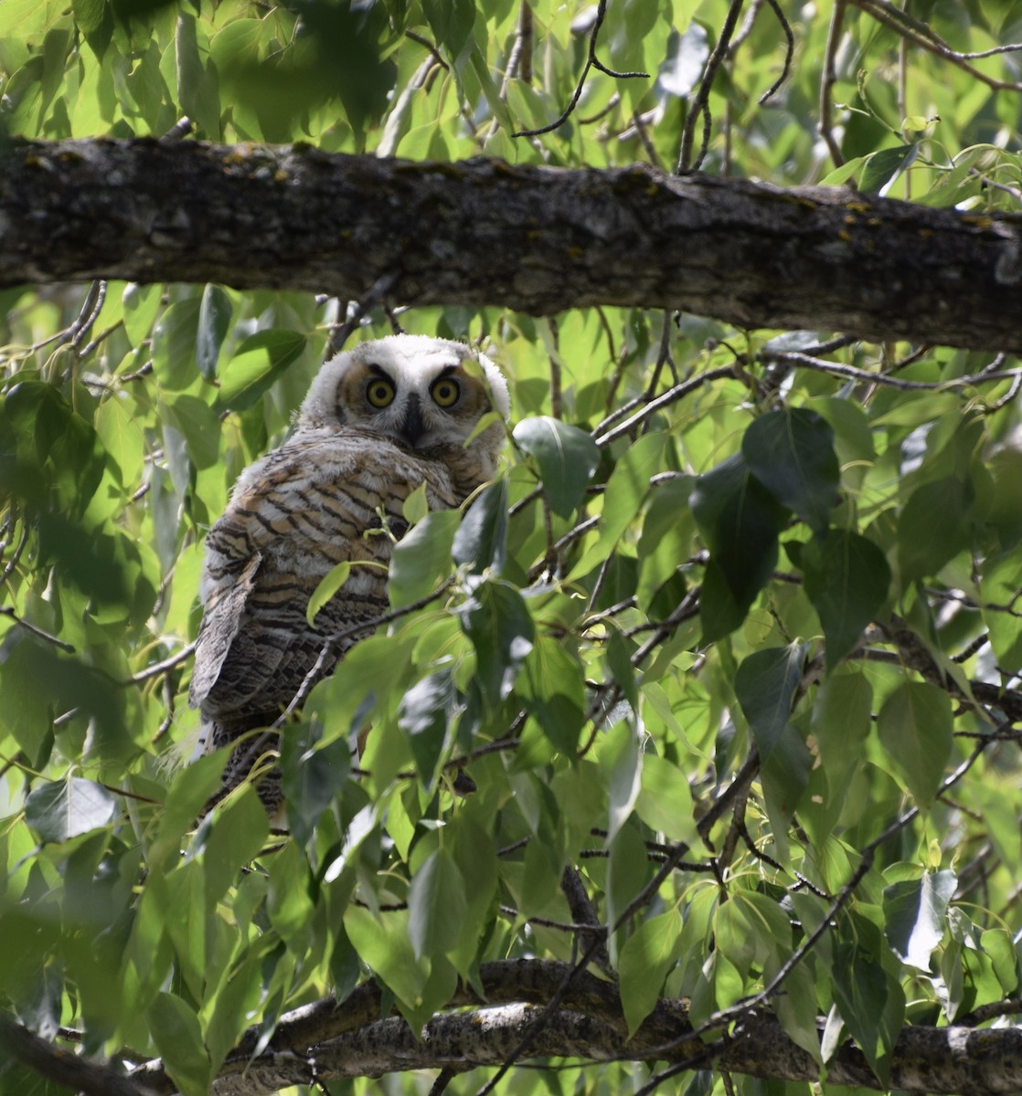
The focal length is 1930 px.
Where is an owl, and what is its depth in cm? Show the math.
Location: (330, 525)
Edges: (208, 805), (445, 341)
Size in the image = √((445 − 208)² + (805 − 341)²) = 521 px
True size ≈ 44.6 cm
Depth = focal length × true size ÷ size in the image = 1930 × 44.6 ÷ 521 = 165.2 cm
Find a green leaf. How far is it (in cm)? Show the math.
Location: (735, 542)
Edges: (726, 634), (739, 458)
Size in the image = √((739 − 726)² + (634 − 458)²) = 176 px
True size ≈ 9.3 cm
Depth = focal length × true size ÷ size in the image = 1930 × 9.3 ÷ 176 = 102.0 cm
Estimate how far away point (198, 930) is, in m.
1.112
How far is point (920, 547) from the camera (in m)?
1.030
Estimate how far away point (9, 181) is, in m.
1.004
